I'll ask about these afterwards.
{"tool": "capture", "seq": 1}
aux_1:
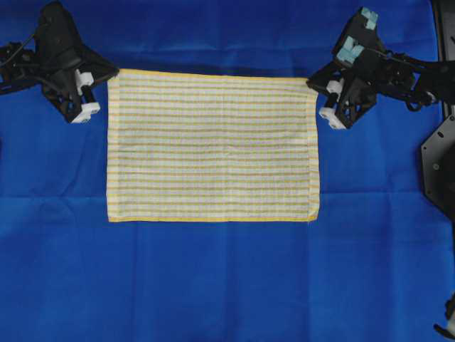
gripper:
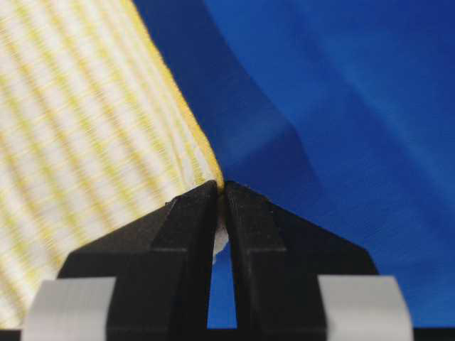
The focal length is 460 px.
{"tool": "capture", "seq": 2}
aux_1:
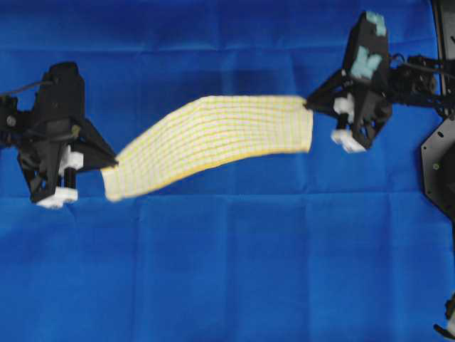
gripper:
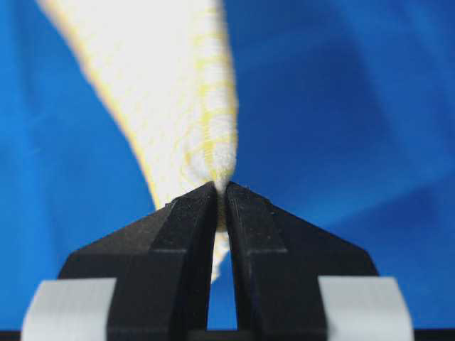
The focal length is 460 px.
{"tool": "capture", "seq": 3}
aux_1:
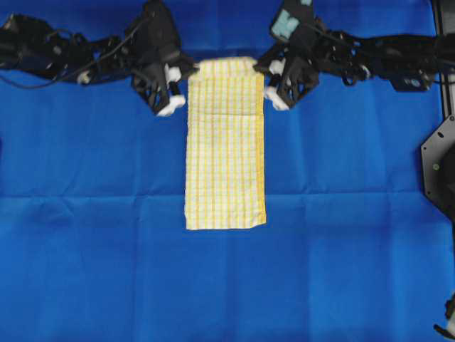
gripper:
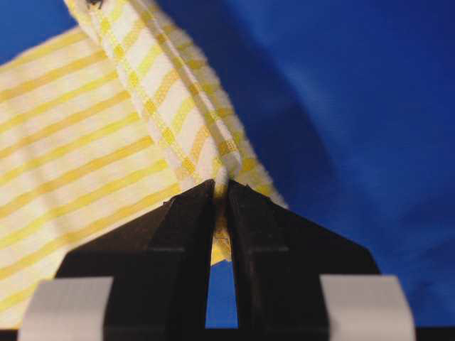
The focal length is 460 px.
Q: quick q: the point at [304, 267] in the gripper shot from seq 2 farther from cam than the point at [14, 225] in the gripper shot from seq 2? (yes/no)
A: No
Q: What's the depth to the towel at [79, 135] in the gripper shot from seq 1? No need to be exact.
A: It's 20 cm away.
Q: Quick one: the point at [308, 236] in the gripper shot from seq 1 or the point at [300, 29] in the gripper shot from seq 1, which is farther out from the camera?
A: The point at [300, 29] in the gripper shot from seq 1 is the farther one.
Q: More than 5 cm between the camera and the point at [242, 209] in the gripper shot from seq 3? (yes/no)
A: Yes
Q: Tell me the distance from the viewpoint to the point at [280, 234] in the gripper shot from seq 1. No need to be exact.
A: Roughly 10 cm.
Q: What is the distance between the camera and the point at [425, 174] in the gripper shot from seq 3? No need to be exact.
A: I'd say 20 cm.
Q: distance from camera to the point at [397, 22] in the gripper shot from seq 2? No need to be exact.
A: The camera is 31 cm from the point at [397, 22] in the gripper shot from seq 2.
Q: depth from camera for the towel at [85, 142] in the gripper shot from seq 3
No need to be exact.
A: That's 21 cm.
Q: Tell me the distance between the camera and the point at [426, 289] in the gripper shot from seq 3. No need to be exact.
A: It's roughly 19 cm from the lens.
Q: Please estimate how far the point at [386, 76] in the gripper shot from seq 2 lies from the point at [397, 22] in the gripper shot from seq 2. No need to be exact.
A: Looks like 4 cm.
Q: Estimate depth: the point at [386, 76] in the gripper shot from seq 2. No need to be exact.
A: I'd estimate 30 cm.
